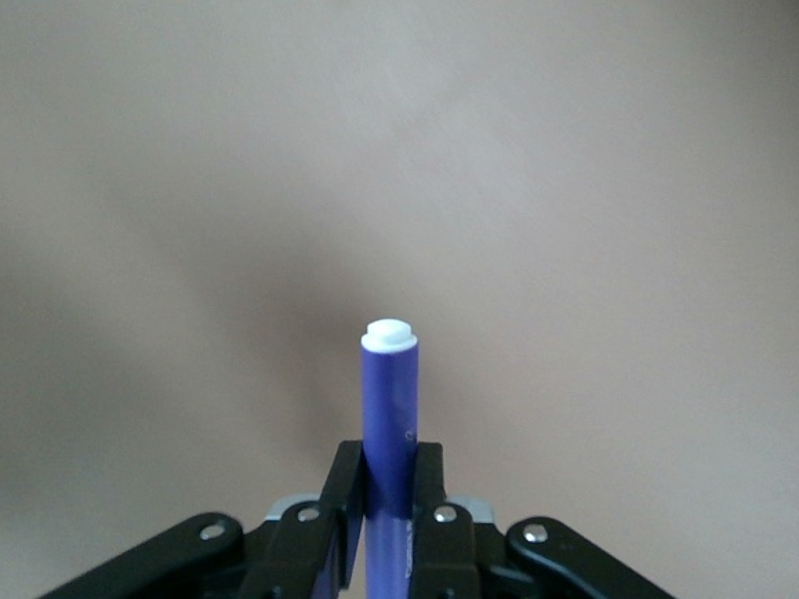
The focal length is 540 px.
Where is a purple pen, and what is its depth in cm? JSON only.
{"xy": [388, 344], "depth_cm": 14.6}
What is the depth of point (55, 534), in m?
0.365
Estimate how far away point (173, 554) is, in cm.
10.2
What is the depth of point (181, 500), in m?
0.366
